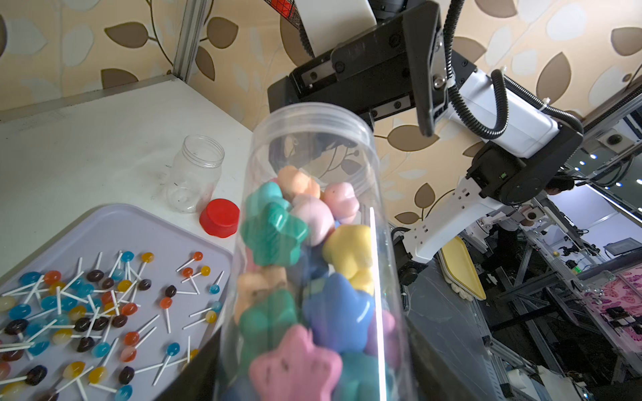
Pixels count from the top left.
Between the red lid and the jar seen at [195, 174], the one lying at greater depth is the red lid.
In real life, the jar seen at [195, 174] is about 13.9 cm long.
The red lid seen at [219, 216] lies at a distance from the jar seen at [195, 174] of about 9.0 cm.
